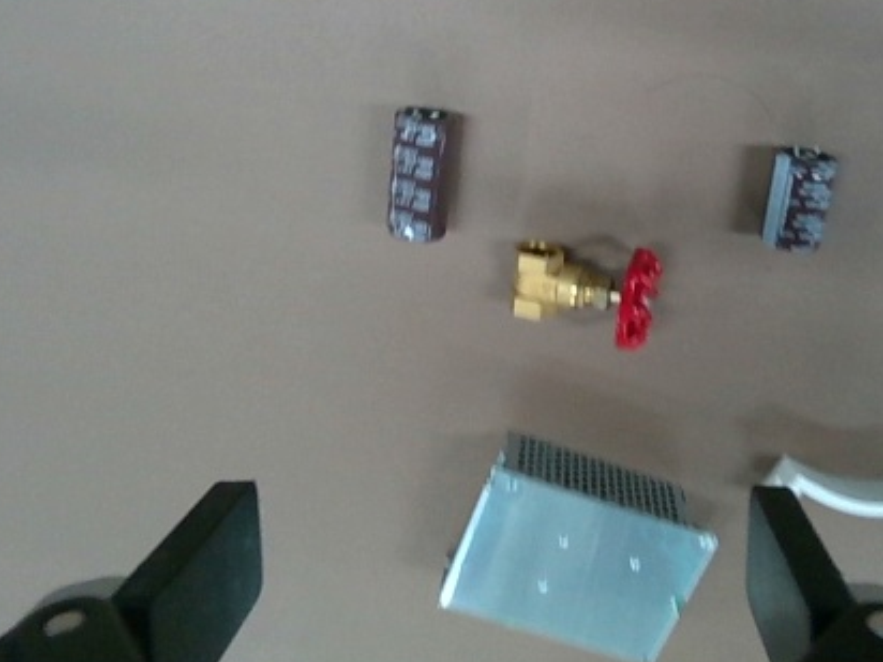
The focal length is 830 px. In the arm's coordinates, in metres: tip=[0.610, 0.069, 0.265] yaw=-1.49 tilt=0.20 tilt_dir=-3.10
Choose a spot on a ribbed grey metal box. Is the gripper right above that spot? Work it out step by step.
Ribbed grey metal box: pixel (577, 579)
Going straight down, the gripper lands at: (538, 187)
Error right in the image ≈ 0.017 m
Error up in the image ≈ -0.216 m
Image right, in the arm's axes = (cos(yaw), sin(yaw)) = (cos(-1.49), sin(-1.49)) = (0.081, -0.997)
Image up, in the arm's axes = (-sin(yaw), cos(yaw)) = (0.997, 0.081)
Move = error right * image right + error up * image up = 0.017 * (0.081, -0.997) + (-0.216) * (0.997, 0.081) = (-0.214, -0.034) m
Goal = tip + move = (0.610, 0.069) + (-0.214, -0.034) = (0.396, 0.035) m
Distance to move = sqrt((-0.214)^2 + (-0.034)^2) = 0.217 m
Lined up (within 0.02 m)? 0.217 >= 0.02, so no
